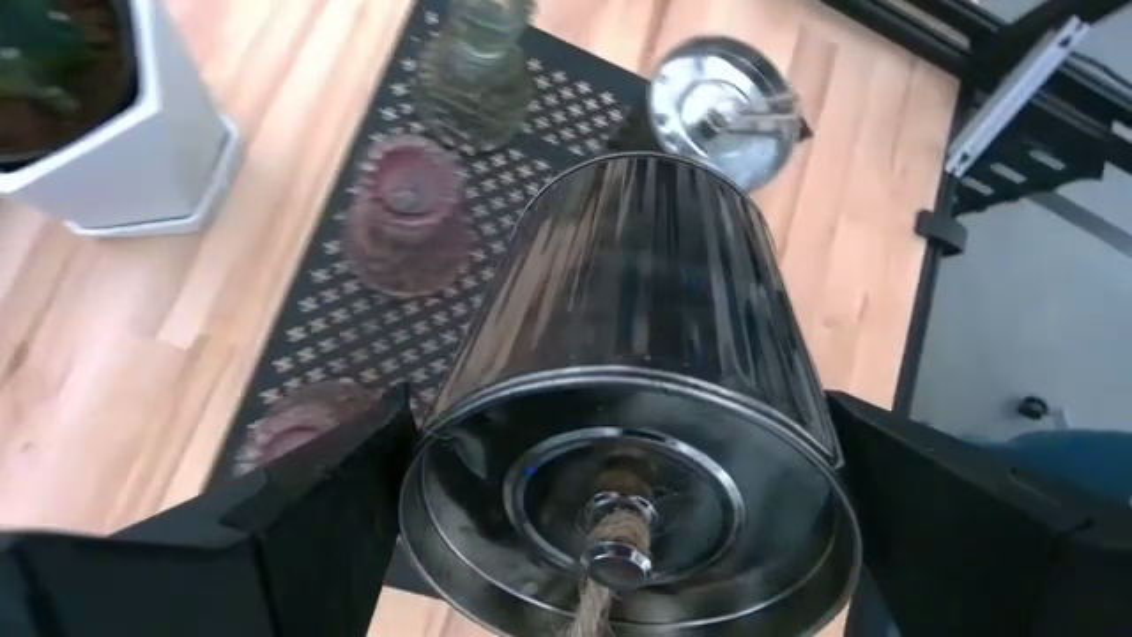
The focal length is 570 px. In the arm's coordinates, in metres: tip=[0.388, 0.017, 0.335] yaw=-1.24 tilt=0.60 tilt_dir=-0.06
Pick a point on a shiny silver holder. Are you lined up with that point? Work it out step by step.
Shiny silver holder: at (628, 356)
Where the gripper would land if it went straight down: (623, 423)
Error right in the picture: about -0.011 m
Error up in the picture: about 0.008 m
Picture right, in the arm's axes = (cos(yaw), sin(yaw)) = (cos(-1.24), sin(-1.24)) = (0.325, -0.946)
Picture up, in the arm's axes = (-sin(yaw), cos(yaw)) = (0.946, 0.325)
Move = error right * picture right + error up * picture up = -0.011 * (0.325, -0.946) + 0.008 * (0.946, 0.325) = (0.004, 0.013) m
New position = tip + move = (0.388, 0.017) + (0.004, 0.013) = (0.392, 0.030) m
Length of the move = sqrt(0.004^2 + 0.013^2) = 0.014 m
Lined up (within 0.02 m)? 0.014 < 0.02, so yes
